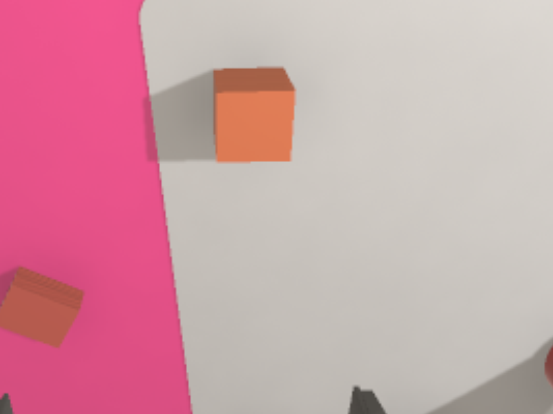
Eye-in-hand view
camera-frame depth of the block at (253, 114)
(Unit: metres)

0.267 metres

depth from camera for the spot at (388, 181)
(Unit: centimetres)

34.0 centimetres

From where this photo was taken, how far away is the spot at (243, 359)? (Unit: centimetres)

40.1 centimetres

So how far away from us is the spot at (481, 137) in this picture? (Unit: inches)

13.1 inches

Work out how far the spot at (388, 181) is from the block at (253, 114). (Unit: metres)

0.108 metres

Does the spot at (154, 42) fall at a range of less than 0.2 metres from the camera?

Nope

